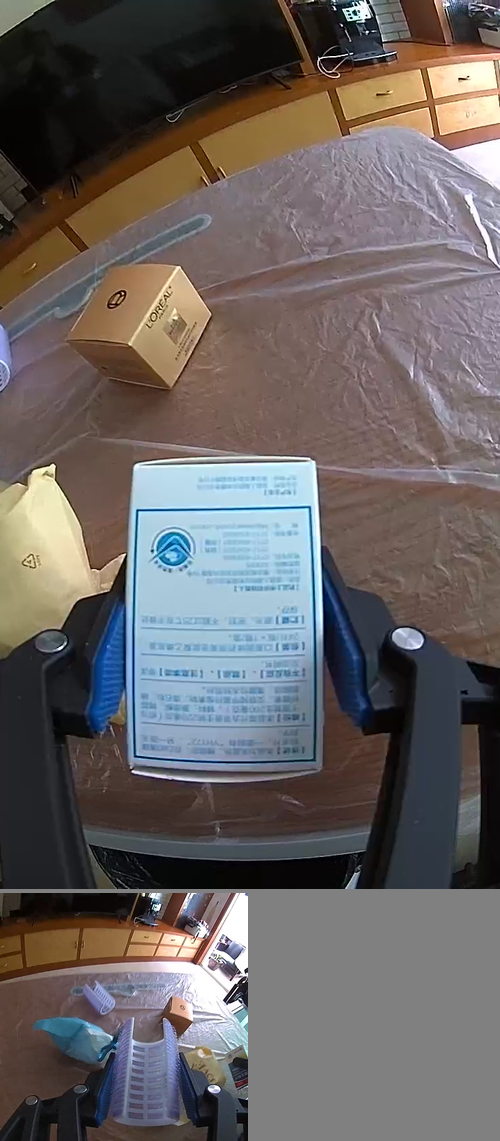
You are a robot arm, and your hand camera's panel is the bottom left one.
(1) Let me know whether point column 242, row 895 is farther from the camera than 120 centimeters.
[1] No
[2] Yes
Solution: 2
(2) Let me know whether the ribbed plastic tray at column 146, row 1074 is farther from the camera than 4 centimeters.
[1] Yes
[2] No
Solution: 1
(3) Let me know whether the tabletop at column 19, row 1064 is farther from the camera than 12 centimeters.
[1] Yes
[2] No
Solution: 1
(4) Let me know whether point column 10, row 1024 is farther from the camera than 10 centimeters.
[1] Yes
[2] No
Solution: 1
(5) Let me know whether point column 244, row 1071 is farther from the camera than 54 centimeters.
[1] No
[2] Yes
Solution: 1
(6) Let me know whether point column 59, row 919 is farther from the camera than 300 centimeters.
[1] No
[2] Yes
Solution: 1
